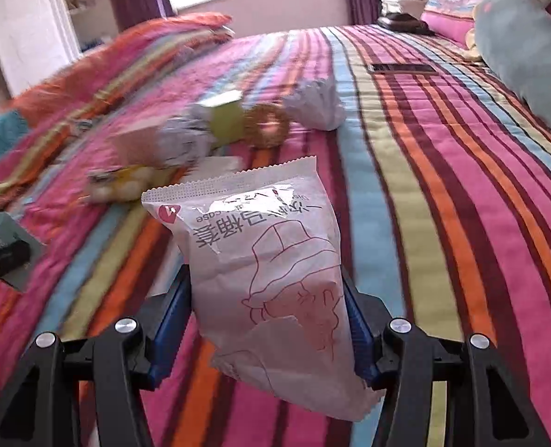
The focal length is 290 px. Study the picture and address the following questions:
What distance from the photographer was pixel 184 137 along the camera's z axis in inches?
10.77

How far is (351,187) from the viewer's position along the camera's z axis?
24.7cm

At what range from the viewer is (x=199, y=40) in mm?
967

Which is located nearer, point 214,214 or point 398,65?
point 214,214

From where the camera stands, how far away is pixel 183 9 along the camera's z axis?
2125mm

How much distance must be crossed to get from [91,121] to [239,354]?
707mm

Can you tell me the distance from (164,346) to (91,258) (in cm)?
22.2

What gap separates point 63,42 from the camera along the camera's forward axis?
1.54 metres

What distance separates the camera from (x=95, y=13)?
1980 mm

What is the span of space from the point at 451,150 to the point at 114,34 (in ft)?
10.85

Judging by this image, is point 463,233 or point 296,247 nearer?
point 296,247

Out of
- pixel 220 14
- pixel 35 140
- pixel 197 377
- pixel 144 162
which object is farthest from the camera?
pixel 220 14

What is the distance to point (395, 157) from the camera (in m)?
0.27

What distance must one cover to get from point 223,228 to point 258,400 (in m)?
0.10

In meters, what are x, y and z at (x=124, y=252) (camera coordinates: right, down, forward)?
(-0.140, 0.030, 0.240)

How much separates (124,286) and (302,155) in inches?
8.67

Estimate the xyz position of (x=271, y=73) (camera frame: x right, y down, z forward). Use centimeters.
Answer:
(-0.7, -33.0, 57.0)

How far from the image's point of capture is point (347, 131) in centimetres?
32.4

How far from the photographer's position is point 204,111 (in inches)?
11.50

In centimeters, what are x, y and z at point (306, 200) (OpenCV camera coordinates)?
(1.3, -1.0, 11.6)

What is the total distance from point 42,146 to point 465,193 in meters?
0.73

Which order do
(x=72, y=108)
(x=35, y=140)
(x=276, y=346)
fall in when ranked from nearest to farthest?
(x=276, y=346) < (x=35, y=140) < (x=72, y=108)

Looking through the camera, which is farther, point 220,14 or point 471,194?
point 220,14
